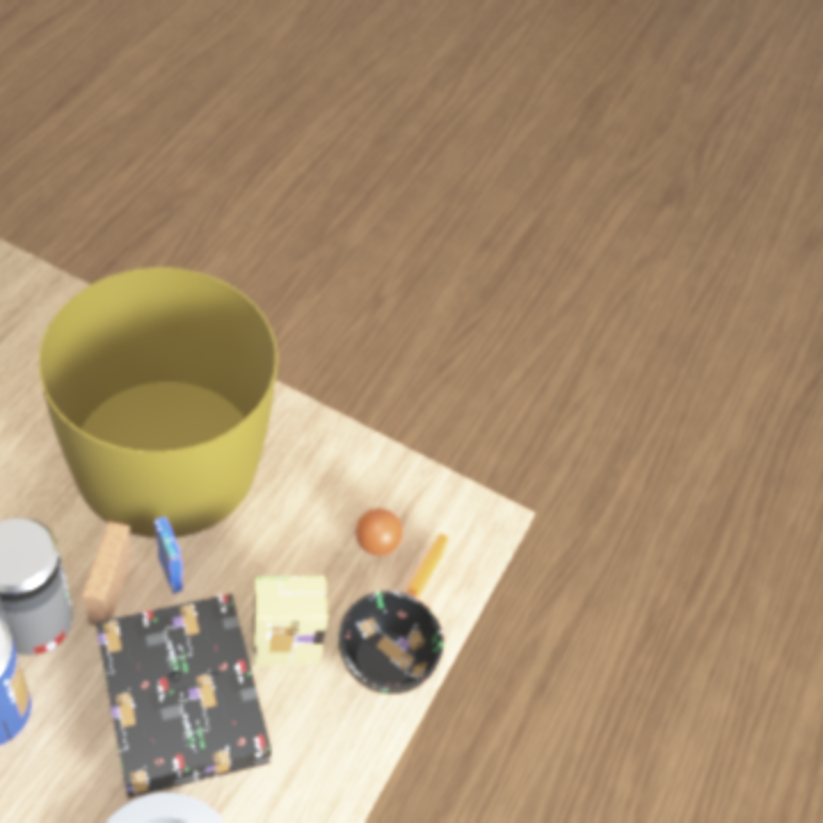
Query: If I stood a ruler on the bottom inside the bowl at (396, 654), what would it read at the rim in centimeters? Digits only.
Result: 4.0
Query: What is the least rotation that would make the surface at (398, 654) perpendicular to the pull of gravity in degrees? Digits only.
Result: 1
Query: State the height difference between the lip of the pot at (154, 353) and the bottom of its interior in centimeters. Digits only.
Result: 14.8
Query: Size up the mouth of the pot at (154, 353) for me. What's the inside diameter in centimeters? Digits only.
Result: 19.4
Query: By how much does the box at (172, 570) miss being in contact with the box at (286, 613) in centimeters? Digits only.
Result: 6.9
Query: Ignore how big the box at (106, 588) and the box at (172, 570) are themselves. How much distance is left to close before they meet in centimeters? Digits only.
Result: 2.3
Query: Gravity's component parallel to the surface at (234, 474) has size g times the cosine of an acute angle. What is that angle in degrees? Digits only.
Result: 5
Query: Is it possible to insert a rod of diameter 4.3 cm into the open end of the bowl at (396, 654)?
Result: yes
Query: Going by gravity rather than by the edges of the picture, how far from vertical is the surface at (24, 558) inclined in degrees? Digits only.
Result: 90
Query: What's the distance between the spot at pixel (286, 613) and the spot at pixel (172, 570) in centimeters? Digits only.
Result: 12.1
